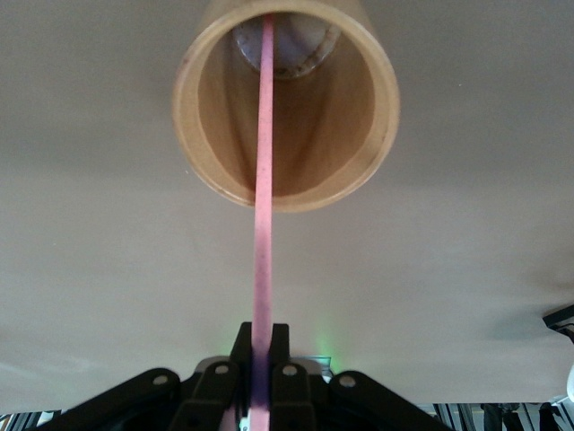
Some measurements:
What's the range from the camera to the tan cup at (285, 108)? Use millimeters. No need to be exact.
From the lens, the tan cup at (285, 108) is about 209 mm away.
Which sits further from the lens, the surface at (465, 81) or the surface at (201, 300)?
Comparing how far the surface at (201, 300) and the surface at (465, 81) are from the camera, the farther is the surface at (201, 300).
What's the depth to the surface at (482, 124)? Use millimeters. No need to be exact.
From where the picture was taken, the surface at (482, 124) is about 264 mm away.
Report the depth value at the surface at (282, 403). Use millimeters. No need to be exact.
The camera depth at the surface at (282, 403) is 93 mm.
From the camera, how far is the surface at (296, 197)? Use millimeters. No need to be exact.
Seen from the camera, the surface at (296, 197) lies at a depth of 149 mm.
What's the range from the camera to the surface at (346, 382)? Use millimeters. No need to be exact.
The surface at (346, 382) has a depth from the camera of 108 mm.
